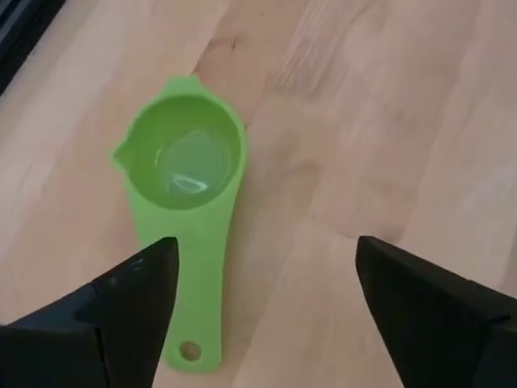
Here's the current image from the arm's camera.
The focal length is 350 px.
Lining up with the green cup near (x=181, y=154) — what's the left/right and up/down move for the gripper?
a) 39 millimetres to the right, then 16 millimetres up
b) 39 millimetres to the left, then 16 millimetres up
b) 39 millimetres to the left, then 16 millimetres up
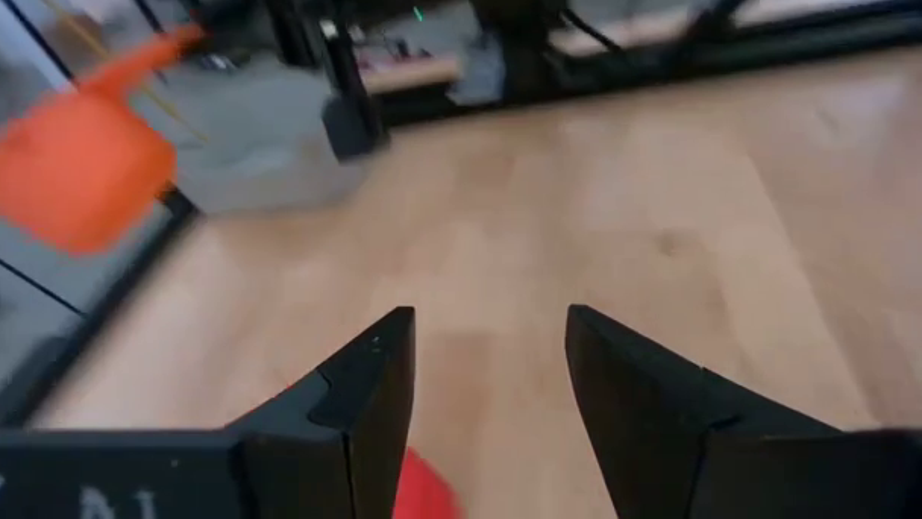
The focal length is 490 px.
Lining up with the orange measuring cup — what's the left/right and up/down move for the gripper?
a) 192 millimetres to the right, then 9 millimetres up
b) 192 millimetres to the left, then 9 millimetres up
b) 192 millimetres to the left, then 9 millimetres up
